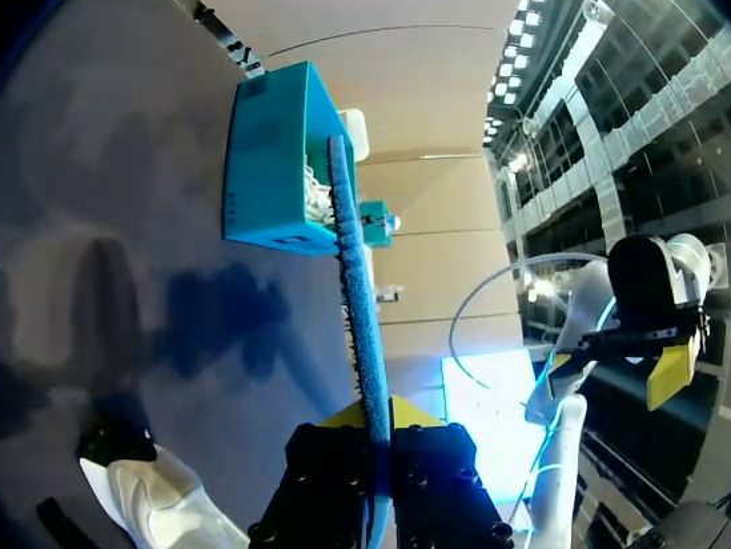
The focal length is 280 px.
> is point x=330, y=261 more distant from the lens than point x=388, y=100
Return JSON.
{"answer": false}
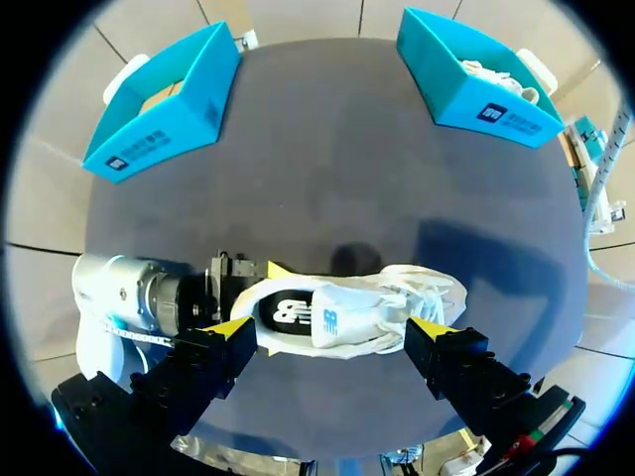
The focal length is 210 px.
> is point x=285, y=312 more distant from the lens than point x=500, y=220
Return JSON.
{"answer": false}
